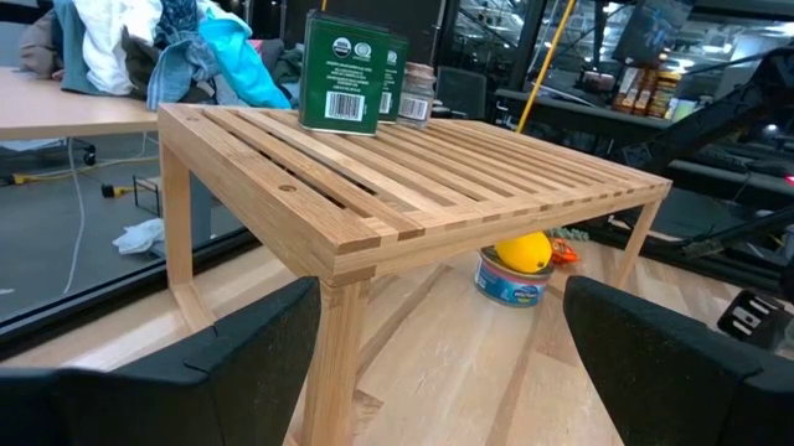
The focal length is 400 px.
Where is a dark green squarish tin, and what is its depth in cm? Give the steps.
Location: (345, 53)
Opposite edges: (303, 68), (383, 80)
Span in pixels = √((383 - 303)² + (80 - 68)²) = 81 px
Physical span ≈ 6.0 cm
Depth = focal length · physical span / span in pixels = 400 · 6.0 / 81 = 29.6 cm
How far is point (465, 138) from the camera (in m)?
0.400
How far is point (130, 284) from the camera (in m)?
0.342
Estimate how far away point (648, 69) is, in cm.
115.0
